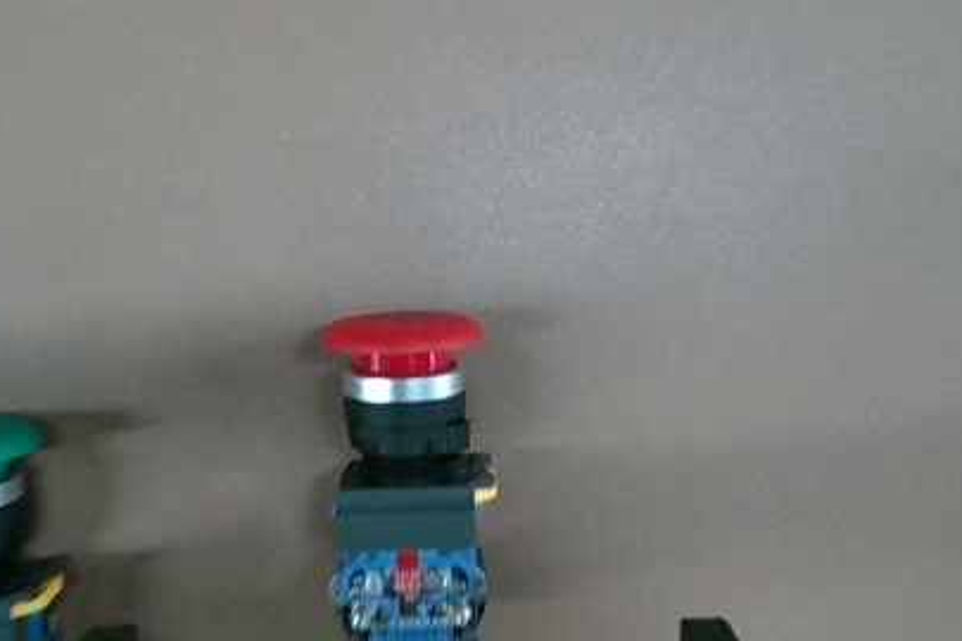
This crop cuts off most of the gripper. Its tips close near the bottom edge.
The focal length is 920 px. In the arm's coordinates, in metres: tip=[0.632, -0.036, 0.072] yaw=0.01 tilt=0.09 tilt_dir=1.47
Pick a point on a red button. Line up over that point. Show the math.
Red button: at (404, 343)
Going straight down, the gripper lands at: (421, 550)
Error right in the picture ≈ -0.002 m
Error up in the picture ≈ 0.050 m
Picture right, in the arm's axes = (cos(yaw), sin(yaw)) = (cos(0.01), sin(0.01)) = (1.000, 0.010)
Picture up, in the arm's axes = (-sin(yaw), cos(yaw)) = (-0.010, 1.000)
Move = error right × picture right + error up × picture up = -0.002 × (1.000, 0.010) + 0.050 × (-0.010, 1.000) = (-0.003, 0.050) m
Target = tip + move = (0.632, -0.036) + (-0.003, 0.050) = (0.629, 0.014) m
Length of the move = √((-0.003)² + 0.050²) = 0.050 m
Lined up already (within 0.02 m)? 0.050 ≥ 0.02, so no
